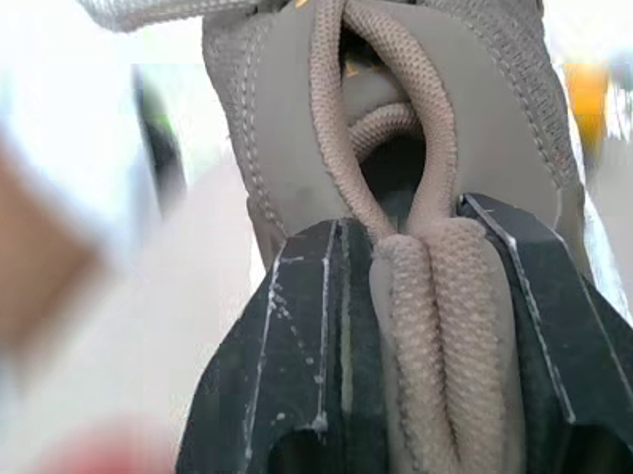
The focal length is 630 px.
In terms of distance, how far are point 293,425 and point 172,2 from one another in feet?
0.287

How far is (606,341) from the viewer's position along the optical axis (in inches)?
2.40

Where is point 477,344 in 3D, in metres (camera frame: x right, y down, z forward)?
(0.016, 0.010, 0.062)

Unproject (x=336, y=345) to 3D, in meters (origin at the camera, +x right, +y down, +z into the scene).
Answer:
(0.002, 0.010, 0.063)

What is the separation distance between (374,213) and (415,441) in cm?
3.6

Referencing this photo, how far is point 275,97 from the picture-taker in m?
0.101

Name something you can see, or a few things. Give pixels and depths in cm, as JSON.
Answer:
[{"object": "large taupe shoe", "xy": [379, 96], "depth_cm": 10.3}]

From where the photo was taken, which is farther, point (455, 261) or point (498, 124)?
point (498, 124)

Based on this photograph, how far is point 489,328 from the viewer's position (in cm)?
6.3

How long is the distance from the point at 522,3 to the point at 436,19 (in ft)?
0.128

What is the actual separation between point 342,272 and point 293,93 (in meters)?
0.039

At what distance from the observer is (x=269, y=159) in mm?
99

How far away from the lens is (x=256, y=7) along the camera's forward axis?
11.4cm

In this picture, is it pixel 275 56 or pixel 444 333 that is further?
pixel 275 56

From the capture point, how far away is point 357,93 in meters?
0.103

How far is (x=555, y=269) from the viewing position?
69mm

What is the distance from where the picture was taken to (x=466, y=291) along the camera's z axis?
66 millimetres

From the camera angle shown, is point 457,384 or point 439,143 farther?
point 439,143
